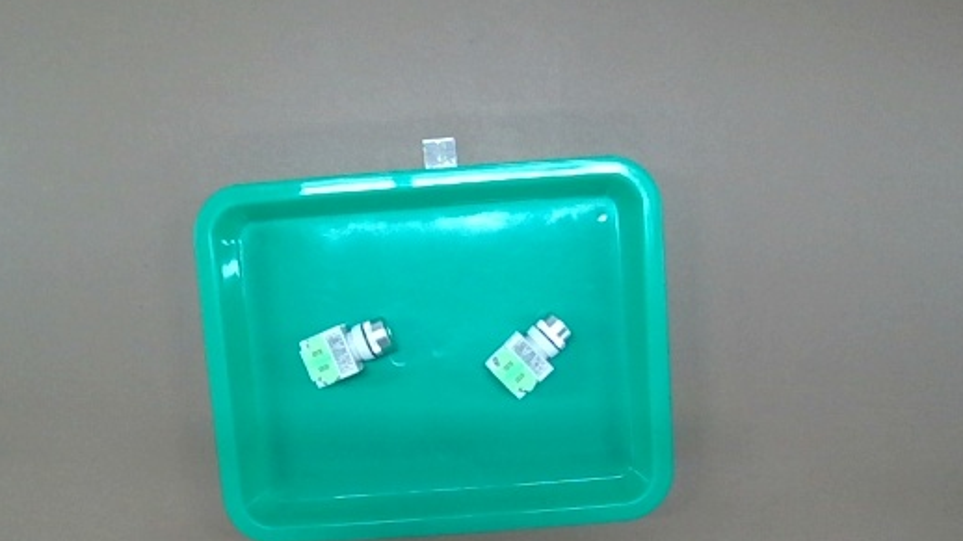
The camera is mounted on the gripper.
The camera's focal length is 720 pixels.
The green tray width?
0.331 m

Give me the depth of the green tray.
0.556 m

